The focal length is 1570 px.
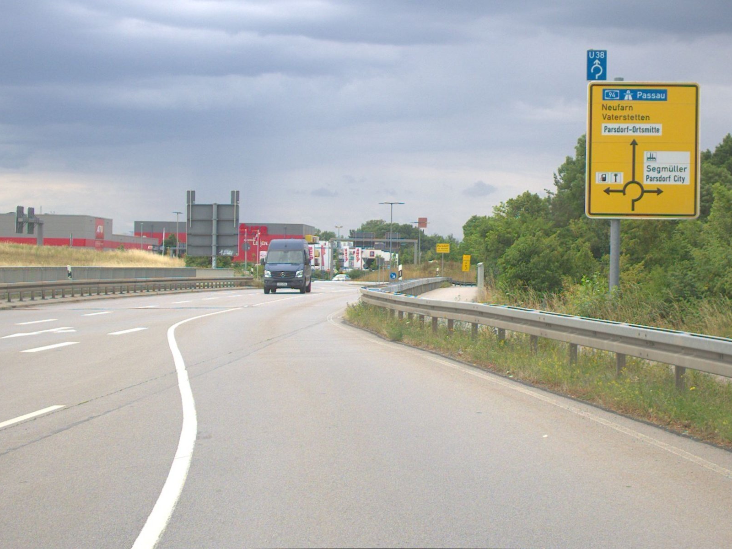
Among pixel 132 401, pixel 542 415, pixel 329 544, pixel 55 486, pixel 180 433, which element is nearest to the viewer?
pixel 329 544

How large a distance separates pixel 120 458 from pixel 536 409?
512cm

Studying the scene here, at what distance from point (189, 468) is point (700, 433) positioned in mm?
4620

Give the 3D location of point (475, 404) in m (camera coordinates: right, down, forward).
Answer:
(1.11, 1.32, 15.97)

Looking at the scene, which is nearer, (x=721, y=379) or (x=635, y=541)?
(x=635, y=541)

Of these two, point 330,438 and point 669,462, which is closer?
point 669,462

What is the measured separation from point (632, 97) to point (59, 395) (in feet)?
59.1

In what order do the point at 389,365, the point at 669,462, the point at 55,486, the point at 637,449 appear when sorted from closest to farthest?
1. the point at 55,486
2. the point at 669,462
3. the point at 637,449
4. the point at 389,365

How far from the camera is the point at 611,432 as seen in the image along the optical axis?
531 inches

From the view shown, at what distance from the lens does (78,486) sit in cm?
1043

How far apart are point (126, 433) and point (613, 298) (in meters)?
19.2

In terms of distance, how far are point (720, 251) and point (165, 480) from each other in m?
19.2

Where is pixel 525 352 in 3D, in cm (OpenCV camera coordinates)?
(235, 113, 2307)

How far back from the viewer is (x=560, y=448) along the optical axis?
12.4 m

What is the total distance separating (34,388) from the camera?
18194 millimetres

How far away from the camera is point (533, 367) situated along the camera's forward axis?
780 inches

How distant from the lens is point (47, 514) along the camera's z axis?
922cm

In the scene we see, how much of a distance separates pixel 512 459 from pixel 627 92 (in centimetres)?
2136

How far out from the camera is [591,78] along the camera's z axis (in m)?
32.1

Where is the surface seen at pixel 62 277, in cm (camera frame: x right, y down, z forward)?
(-1149, 10, 5944)

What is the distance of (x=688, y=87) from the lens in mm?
32012

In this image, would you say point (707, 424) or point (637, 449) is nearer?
point (637, 449)

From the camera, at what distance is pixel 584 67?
3229 cm
